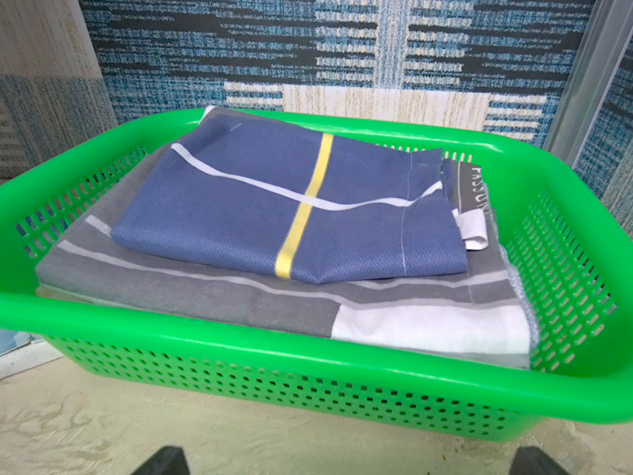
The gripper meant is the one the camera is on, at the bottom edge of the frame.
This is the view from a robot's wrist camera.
camera range to the pillowcase at 279,203: 0.244m
the basket at 236,346 above/below tool axis (wrist cam): up by 0.002m
end effector advance needed to reach the basket at 236,346: 0.048m
TCP correction for the pillowcase at 279,203: left by 0.051m, up by 0.020m
the basket at 236,346 offset left or right of the jaws: left by 0.046m
